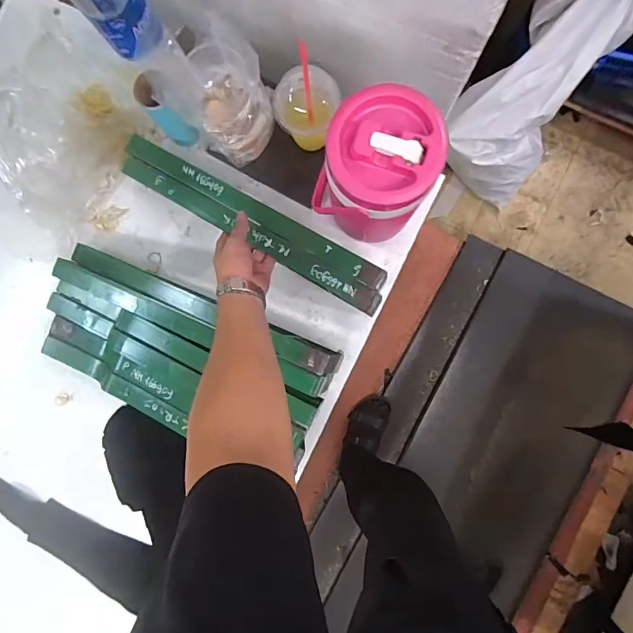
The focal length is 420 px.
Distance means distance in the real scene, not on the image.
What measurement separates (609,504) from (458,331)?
719 mm

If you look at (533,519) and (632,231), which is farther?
(632,231)

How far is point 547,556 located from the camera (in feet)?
4.228

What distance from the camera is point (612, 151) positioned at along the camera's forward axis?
4.620 feet

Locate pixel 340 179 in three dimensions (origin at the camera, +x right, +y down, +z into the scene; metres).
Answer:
(0.027, -0.152, 0.461)

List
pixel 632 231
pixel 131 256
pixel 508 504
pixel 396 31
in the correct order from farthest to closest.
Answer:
pixel 632 231 → pixel 508 504 → pixel 131 256 → pixel 396 31

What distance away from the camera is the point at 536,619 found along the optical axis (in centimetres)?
129.2

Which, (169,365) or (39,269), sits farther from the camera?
(39,269)

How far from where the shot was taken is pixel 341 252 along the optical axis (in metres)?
0.612

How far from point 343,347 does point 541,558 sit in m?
1.089

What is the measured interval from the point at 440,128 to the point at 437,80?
30.9 centimetres

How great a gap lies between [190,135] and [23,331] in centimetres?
48.2

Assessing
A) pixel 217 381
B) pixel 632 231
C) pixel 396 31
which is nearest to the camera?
pixel 217 381

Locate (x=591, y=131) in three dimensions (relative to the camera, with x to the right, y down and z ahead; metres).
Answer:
(0.923, -0.621, 1.391)

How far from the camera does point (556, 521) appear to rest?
4.142ft

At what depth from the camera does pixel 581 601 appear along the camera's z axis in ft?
4.338

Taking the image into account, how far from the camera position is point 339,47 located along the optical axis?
71.7 cm

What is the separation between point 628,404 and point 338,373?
1104 millimetres

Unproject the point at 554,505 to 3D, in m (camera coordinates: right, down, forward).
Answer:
(0.721, 0.574, 1.258)

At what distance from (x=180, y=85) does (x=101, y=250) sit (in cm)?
31.6

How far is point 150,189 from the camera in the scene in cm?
70.9

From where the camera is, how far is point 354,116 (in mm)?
461

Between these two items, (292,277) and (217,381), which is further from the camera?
(292,277)
